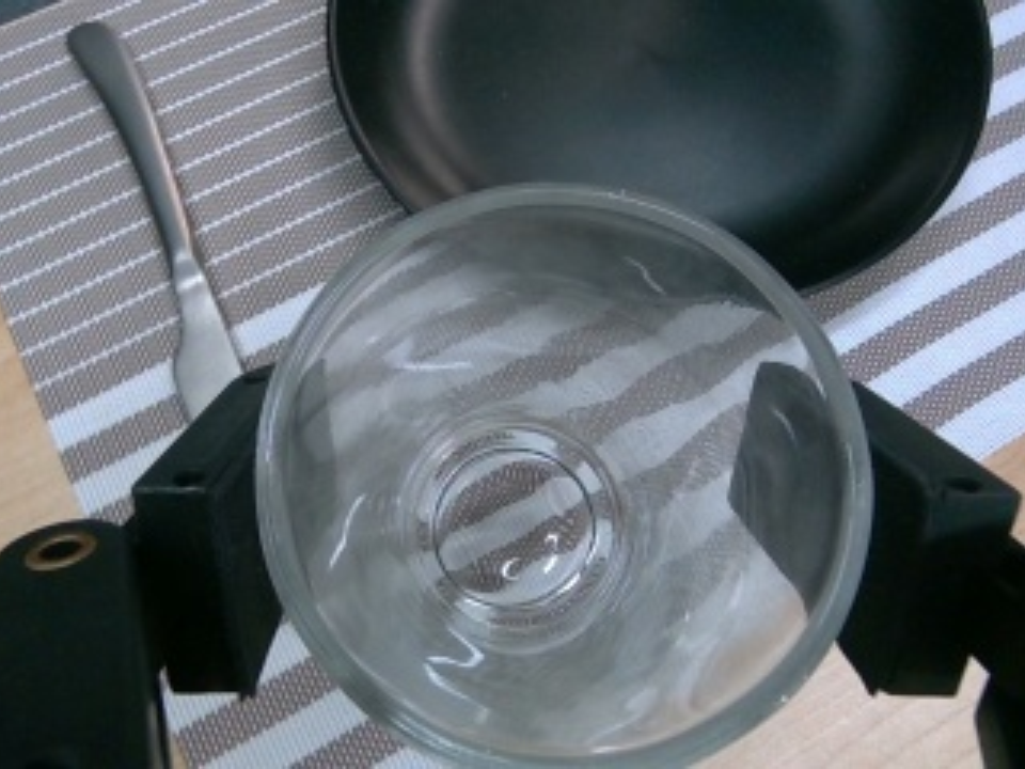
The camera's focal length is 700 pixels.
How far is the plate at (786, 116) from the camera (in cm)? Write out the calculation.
Physical size ~ 18.7 cm
Edge pixels: (360, 145), (975, 145)
Size in pixels = 975 - 360 = 615 px
Depth = focal length * physical size / size in pixels = 700 * 18.7 / 615 = 21.3 cm
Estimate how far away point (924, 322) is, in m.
0.22
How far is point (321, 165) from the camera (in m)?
0.24
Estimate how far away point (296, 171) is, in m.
0.24
